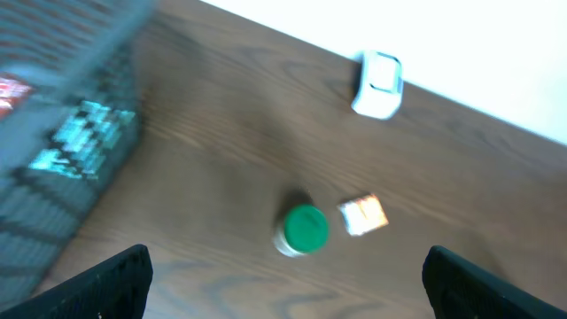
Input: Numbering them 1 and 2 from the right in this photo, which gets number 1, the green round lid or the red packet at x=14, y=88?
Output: the green round lid
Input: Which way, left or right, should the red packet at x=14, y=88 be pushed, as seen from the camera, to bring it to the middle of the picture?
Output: right
